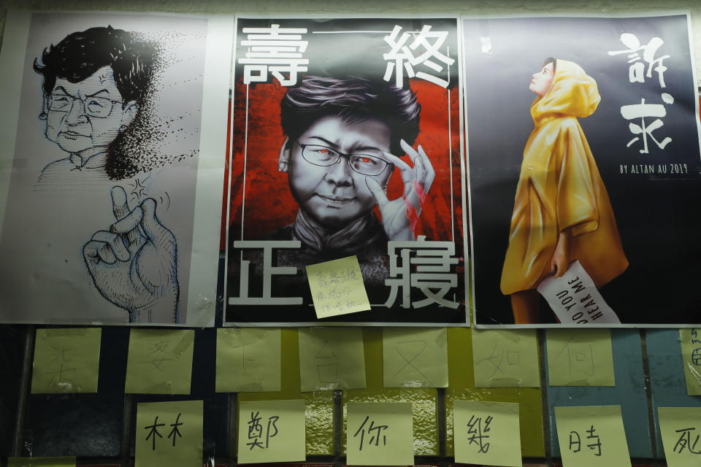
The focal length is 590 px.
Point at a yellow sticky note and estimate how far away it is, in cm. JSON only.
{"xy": [505, 358], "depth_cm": 68.4}
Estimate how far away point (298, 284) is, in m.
0.693
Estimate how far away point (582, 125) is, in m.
0.720
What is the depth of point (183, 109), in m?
0.728
